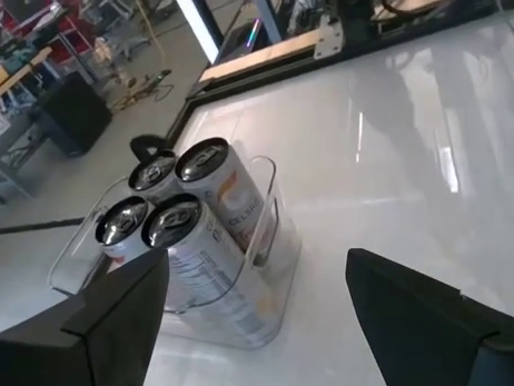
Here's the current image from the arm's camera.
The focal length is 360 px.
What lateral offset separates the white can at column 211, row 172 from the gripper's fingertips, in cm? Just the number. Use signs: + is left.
+2.6
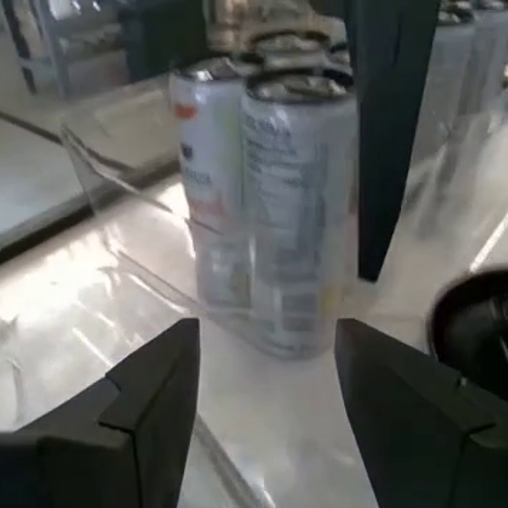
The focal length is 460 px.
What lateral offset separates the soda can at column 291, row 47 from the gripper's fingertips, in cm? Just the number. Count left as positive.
-2.3
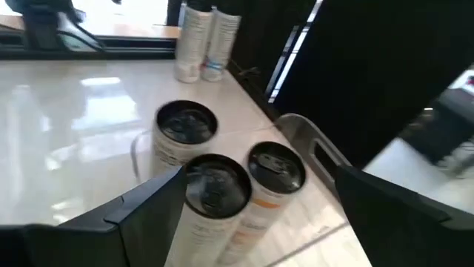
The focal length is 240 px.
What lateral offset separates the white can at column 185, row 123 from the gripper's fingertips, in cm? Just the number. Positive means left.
+5.9
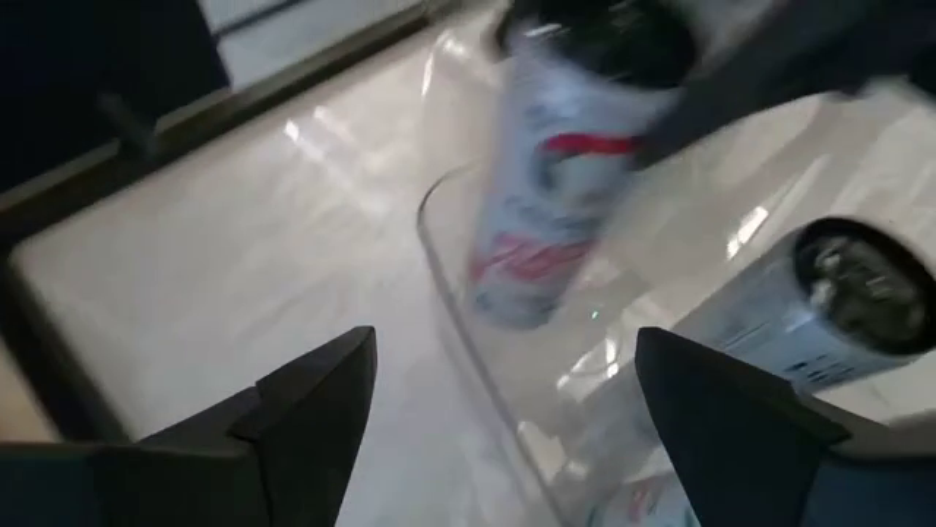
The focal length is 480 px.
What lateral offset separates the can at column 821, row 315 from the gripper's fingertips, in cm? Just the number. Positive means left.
-10.4
